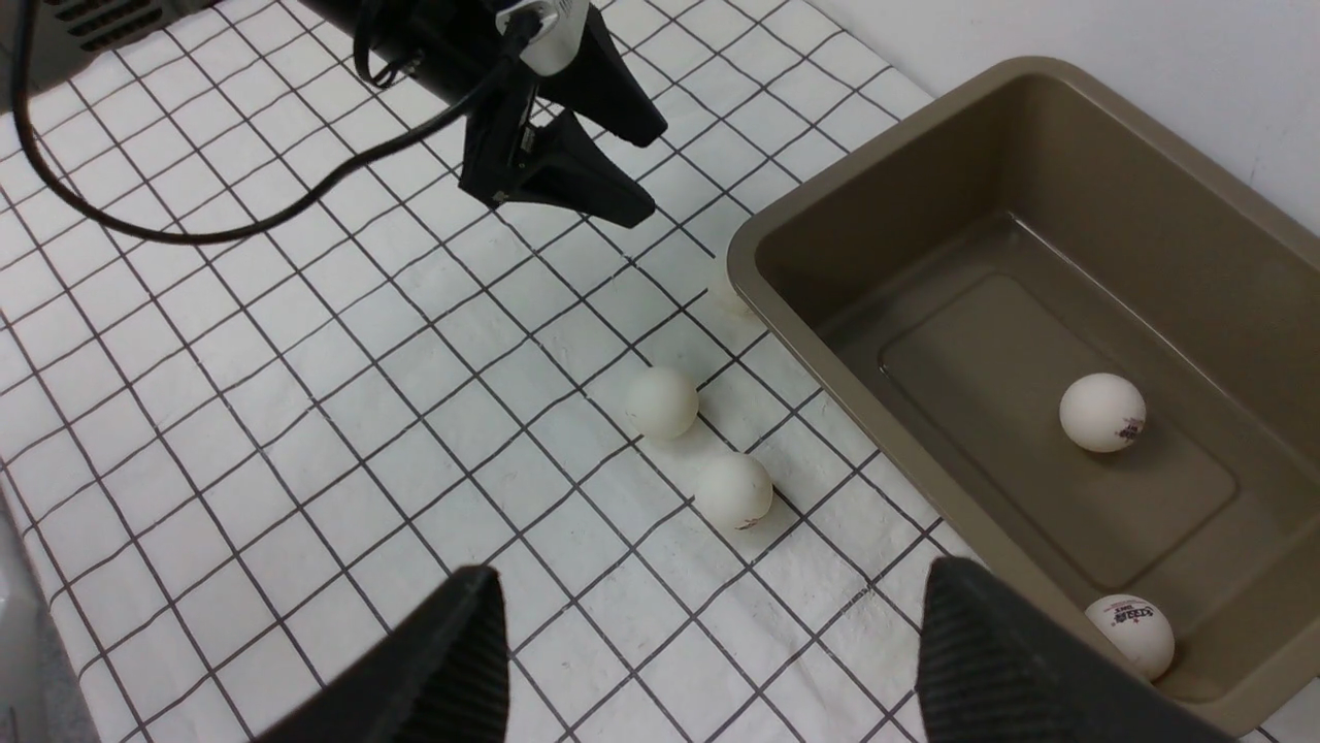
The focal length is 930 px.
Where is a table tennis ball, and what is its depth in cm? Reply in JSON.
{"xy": [1101, 406], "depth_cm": 47.3}
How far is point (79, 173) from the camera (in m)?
0.65
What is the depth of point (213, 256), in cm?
60.8
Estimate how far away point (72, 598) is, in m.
0.50
